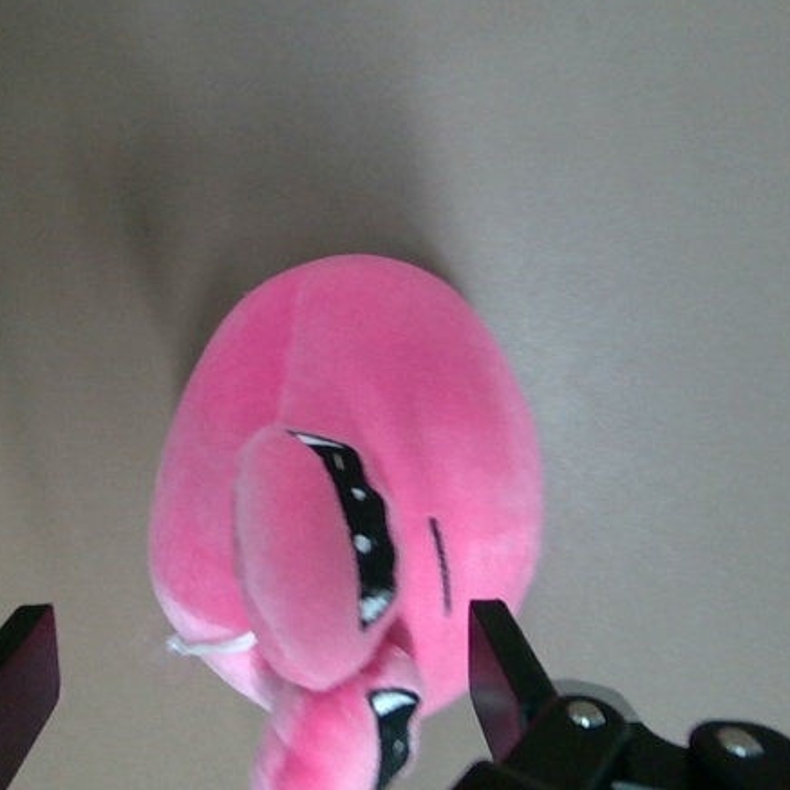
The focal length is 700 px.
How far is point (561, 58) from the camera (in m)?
0.304
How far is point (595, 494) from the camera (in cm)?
32.6
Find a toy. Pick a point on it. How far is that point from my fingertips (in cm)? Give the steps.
Where the fingertips would meet: at (263, 613), depth ≈ 16.4 cm
Toy: at (351, 483), depth ≈ 18.7 cm
Ahead = object depth − fingertip depth = 18.7 − 16.4 = 2.3 cm
Right of the fingertips ≈ 2.2 cm
Down from the fingertips ≈ -2.7 cm
Straight-line distance = √(ahead² + right² + down²) = √(2.3² + 2.2² + (-2.7)²) = 4.2 cm
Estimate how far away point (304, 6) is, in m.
0.320
